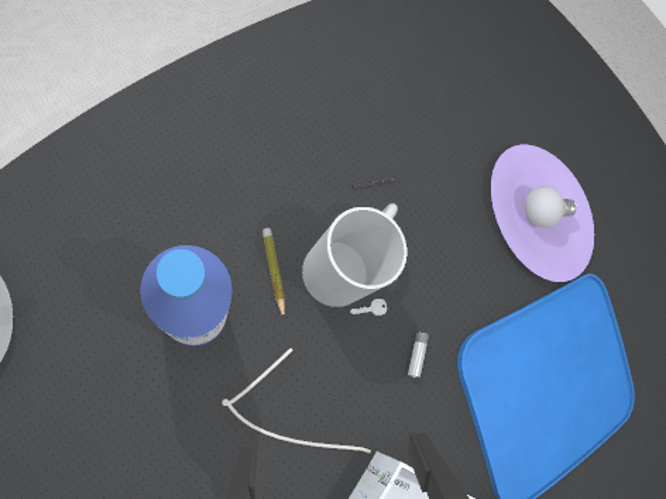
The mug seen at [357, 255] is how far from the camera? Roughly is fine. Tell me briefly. From the viewpoint of this photo, the mug seen at [357, 255] is 0.49 m away.
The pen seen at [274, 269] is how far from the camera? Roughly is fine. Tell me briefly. From the viewpoint of this photo, the pen seen at [274, 269] is 0.45 m away.
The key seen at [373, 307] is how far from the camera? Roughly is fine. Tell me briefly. From the viewpoint of this photo, the key seen at [373, 307] is 0.48 m away.
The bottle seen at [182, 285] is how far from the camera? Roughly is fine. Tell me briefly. From the viewpoint of this photo, the bottle seen at [182, 285] is 0.25 m away.
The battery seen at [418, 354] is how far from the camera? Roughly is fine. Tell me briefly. From the viewpoint of this photo, the battery seen at [418, 354] is 0.46 m away.
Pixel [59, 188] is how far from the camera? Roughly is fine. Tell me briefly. From the viewpoint of this photo, pixel [59, 188] is 0.42 m away.
